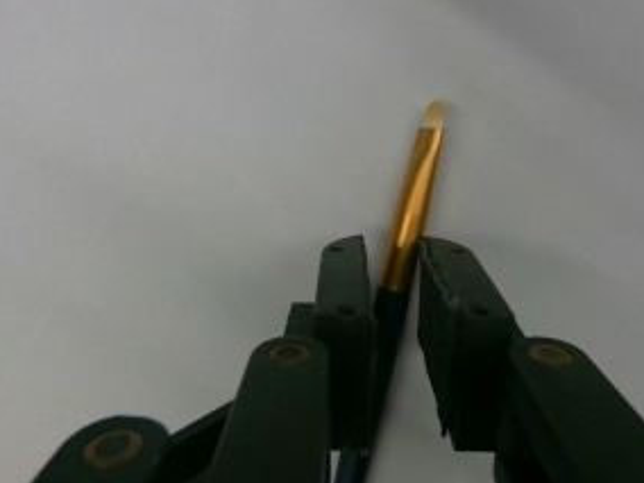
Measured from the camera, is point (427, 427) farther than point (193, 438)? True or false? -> True.
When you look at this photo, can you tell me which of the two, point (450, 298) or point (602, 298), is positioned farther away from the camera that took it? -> Point (602, 298) sits farther back.
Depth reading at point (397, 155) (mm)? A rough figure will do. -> Maybe 108 mm.
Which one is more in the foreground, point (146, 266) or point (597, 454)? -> Point (597, 454) is in front.
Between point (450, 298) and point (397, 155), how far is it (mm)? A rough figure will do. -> It's about 44 mm.
